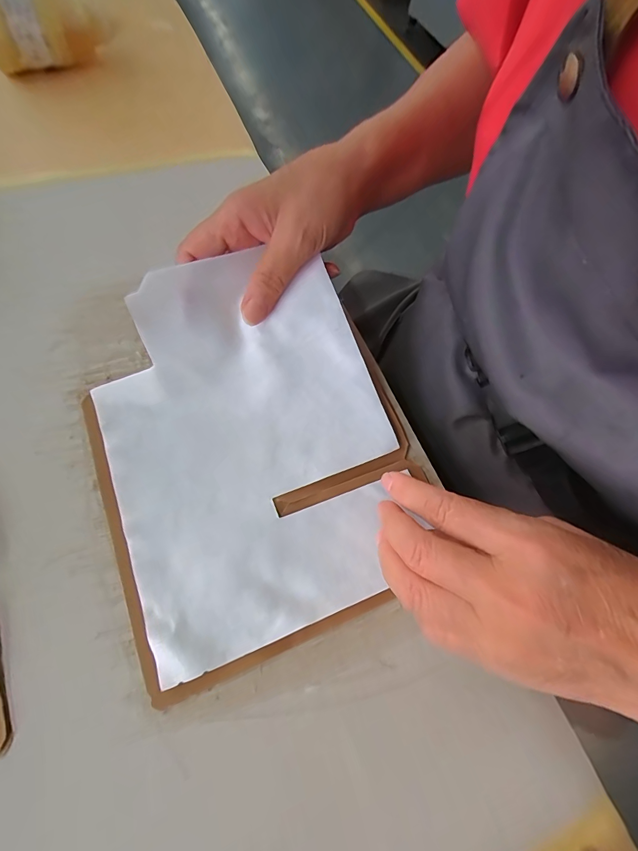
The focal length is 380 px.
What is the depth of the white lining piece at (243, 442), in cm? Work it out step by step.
Edges: (207, 258), (294, 632)
True span ≈ 23.2 cm
Apparent span = √((294 - 207)² + (632 - 258)²) = 384 px
Distance = focal length × true span / apparent span = 380 × 23.2 / 384 = 23.0 cm
